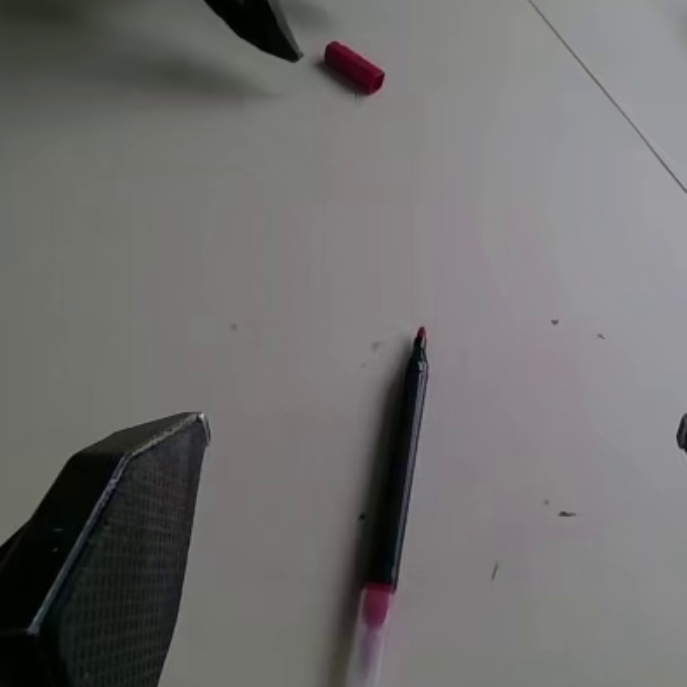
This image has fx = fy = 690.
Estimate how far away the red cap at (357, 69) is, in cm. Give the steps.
Actual span ≈ 3.6 cm
Edges: (326, 47), (379, 86)
Span in the image = √((379 − 326)² + (86 − 47)²) = 66 px
Depth = focal length × actual span / span in the image = 690 × 3.6 / 66 = 37.6 cm
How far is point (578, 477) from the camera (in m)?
0.252
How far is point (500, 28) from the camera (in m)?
0.432
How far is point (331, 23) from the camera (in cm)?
38.9
